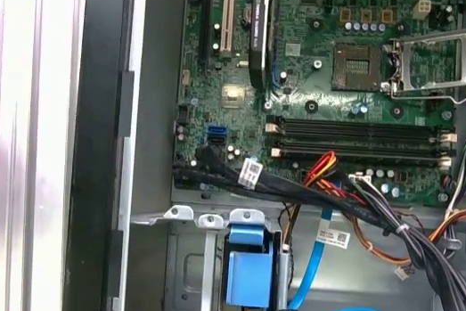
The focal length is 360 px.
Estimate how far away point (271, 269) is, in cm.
17.7
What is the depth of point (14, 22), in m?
0.351
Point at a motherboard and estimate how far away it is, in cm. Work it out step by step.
Pixel: (290, 65)
Opposite edges: (181, 72), (453, 90)
Apparent size = sqrt((453 - 181)^2 + (90 - 72)^2) = 273 px
Real size ≈ 23.5 cm
Distance = focal length * real size / apparent size = 360 * 23.5 / 273 = 31.0 cm
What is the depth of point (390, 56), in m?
0.311
